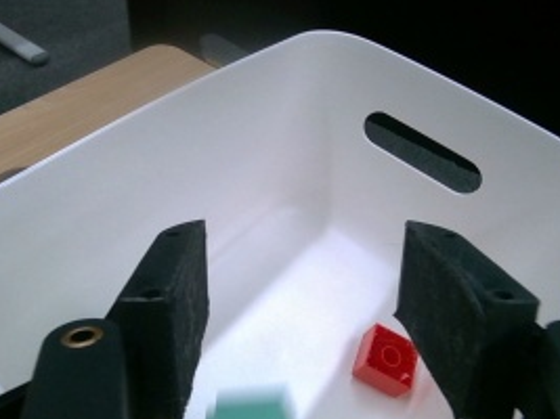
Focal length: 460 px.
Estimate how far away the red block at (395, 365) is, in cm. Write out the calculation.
True size ≈ 3.5 cm
Edge pixels: (360, 348), (414, 375)
Size in the image = √((414 - 360)² + (375 - 348)²) = 60 px
Depth = focal length × true size / size in the image = 460 × 3.5 / 60 = 26.8 cm
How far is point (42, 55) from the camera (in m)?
1.486
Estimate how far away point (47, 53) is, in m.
1.506
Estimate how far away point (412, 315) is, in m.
0.098
